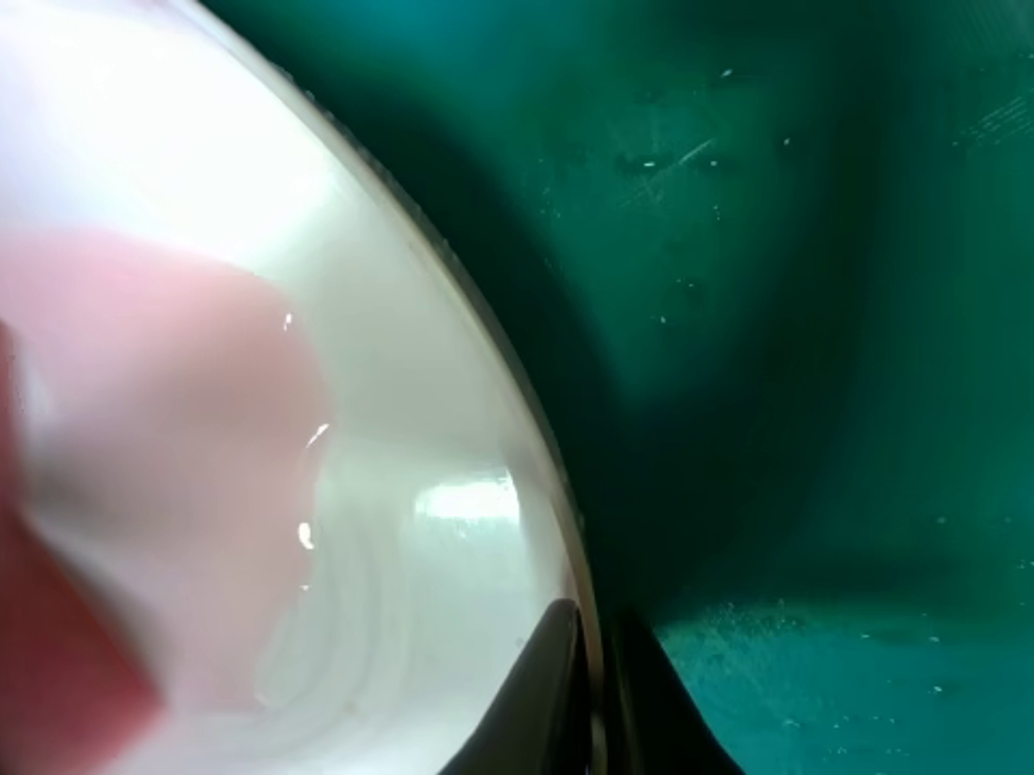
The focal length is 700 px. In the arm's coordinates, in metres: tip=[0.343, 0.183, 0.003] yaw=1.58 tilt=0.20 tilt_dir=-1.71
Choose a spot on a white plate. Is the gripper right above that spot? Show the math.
White plate: pixel (108, 119)
Spot straight below the gripper: (596, 624)
Gap right in the image ~ -0.063 m
Gap up in the image ~ 0.066 m
Image right, in the arm's axes = (cos(yaw), sin(yaw)) = (cos(1.58), sin(1.58)) = (-0.009, 1.000)
Image up, in the arm's axes = (-sin(yaw), cos(yaw)) = (-1.000, -0.009)
Move = gap right * image right + gap up * image up = -0.063 * (-0.009, 1.000) + 0.066 * (-1.000, -0.009) = (-0.065, -0.064) m
New position = tip + move = (0.343, 0.183) + (-0.065, -0.064) = (0.278, 0.119) m
Distance to move = sqrt((-0.065)**2 + (-0.064)**2) = 0.091 m
Lined up (within 0.02 m)? 0.091 >= 0.02, so no
